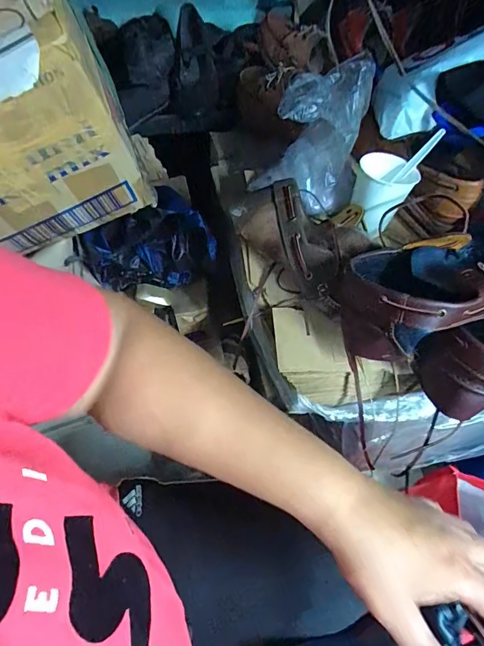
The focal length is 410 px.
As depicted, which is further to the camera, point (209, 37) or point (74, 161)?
point (209, 37)

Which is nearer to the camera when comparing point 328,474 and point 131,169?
point 328,474

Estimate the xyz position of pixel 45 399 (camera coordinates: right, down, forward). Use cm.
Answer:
(-11.2, 4.3, 23.1)

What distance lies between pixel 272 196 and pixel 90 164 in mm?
201

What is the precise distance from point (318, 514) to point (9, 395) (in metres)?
0.20

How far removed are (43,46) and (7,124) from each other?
0.07 m

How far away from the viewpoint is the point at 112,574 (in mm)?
181

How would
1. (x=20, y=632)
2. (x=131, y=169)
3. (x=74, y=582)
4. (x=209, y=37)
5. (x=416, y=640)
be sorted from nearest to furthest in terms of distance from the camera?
(x=20, y=632) → (x=74, y=582) → (x=416, y=640) → (x=131, y=169) → (x=209, y=37)

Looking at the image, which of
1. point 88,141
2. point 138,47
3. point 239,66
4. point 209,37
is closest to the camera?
point 88,141

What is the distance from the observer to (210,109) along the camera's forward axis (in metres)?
0.75

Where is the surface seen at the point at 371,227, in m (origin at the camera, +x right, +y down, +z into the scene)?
(0.166, -0.122, 0.518)

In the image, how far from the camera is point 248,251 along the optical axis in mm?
505

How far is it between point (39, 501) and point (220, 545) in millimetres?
264

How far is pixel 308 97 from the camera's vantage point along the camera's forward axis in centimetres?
47.7

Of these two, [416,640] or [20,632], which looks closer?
[20,632]

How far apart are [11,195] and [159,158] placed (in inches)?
16.62

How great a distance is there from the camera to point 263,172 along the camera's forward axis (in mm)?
585

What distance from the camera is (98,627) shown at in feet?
0.53

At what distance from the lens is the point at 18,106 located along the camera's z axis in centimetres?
31.0

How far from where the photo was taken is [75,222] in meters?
0.46

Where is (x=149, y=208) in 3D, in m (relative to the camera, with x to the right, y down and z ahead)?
(-0.114, -0.141, 0.501)

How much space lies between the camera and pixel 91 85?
0.34 meters

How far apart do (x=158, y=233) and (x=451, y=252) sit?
1.165 ft
